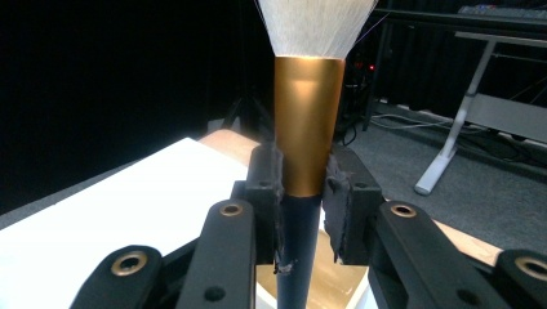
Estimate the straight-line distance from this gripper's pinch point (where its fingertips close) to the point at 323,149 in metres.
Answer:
0.033

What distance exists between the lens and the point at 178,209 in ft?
1.360

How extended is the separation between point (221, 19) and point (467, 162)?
1.501 meters

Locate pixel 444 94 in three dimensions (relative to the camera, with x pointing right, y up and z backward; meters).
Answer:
(1.125, 0.392, -1.831)

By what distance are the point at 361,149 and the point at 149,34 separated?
1.243 metres

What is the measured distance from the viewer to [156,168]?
1.628 feet

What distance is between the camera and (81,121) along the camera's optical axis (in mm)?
959

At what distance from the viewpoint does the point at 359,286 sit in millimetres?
200

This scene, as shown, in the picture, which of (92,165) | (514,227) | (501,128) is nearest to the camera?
(92,165)

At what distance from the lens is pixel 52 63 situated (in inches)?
33.28

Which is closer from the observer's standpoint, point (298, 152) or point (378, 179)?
point (298, 152)

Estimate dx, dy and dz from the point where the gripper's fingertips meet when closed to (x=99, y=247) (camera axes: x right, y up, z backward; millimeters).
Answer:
(-232, -115, -247)

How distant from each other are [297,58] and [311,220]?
51 mm

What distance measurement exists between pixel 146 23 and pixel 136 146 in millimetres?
483

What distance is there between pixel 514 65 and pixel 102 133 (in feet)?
6.158

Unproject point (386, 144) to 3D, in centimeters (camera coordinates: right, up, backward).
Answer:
(68.7, 5.7, -169.9)

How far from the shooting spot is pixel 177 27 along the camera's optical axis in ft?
3.734

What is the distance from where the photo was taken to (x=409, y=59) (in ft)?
6.158

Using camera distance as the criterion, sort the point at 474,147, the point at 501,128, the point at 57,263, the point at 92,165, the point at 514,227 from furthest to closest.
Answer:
the point at 474,147 > the point at 501,128 > the point at 514,227 > the point at 92,165 > the point at 57,263

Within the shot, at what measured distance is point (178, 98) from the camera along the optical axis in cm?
127.0

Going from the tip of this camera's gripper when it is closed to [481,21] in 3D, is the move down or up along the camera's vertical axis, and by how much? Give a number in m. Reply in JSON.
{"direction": "up", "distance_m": 0.384}

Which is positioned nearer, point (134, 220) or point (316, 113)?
point (316, 113)

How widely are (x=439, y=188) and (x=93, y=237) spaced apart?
1.453 m

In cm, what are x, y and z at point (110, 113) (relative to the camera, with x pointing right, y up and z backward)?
(-60.0, 14.9, -102.9)

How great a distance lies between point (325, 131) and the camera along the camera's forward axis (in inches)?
3.08

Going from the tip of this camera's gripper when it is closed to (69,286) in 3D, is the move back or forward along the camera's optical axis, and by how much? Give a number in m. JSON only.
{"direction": "forward", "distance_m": 0.204}
